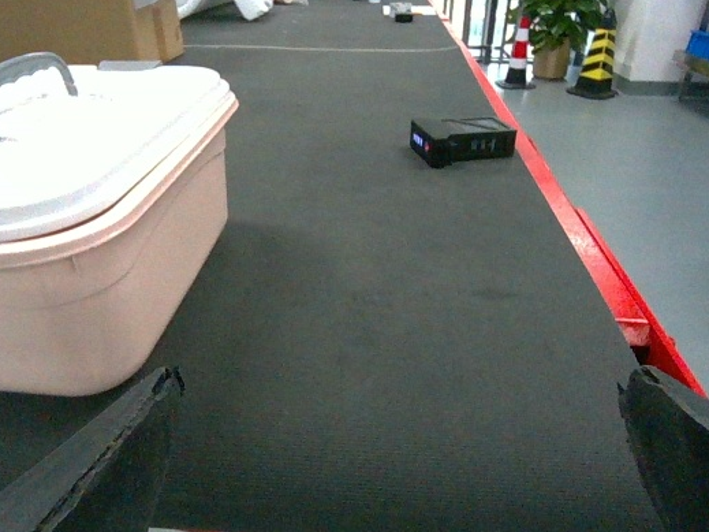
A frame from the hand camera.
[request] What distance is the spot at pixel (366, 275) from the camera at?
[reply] In this image, the depth of the spot at pixel (366, 275) is roughly 528 mm.
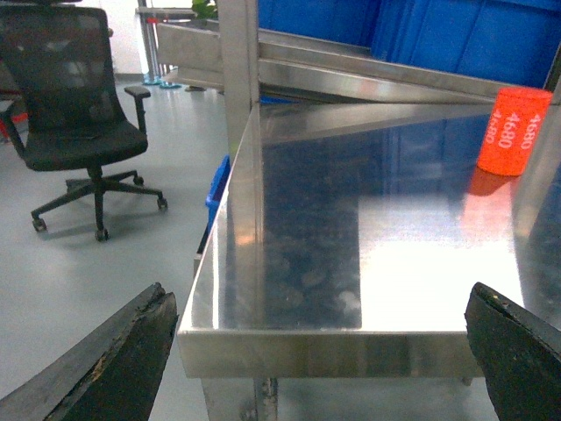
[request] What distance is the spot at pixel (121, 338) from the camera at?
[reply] In this image, the depth of the spot at pixel (121, 338) is roughly 73 mm.
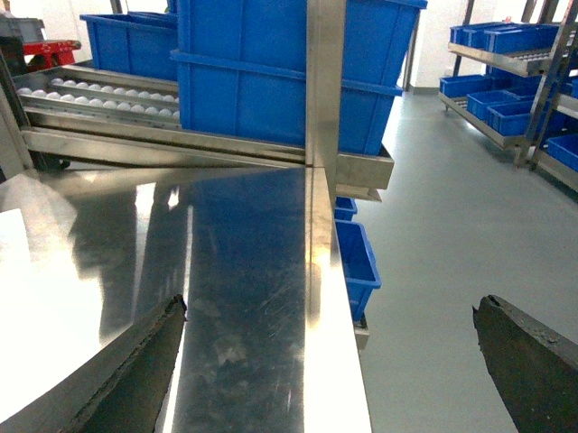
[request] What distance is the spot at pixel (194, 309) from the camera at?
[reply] In this image, the depth of the spot at pixel (194, 309) is roughly 385 mm.
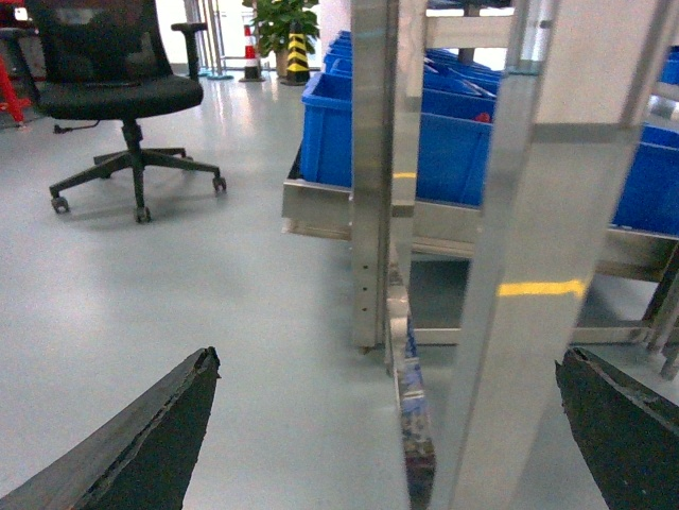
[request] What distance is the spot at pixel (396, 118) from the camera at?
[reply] In this image, the depth of the spot at pixel (396, 118) is roughly 605 mm.
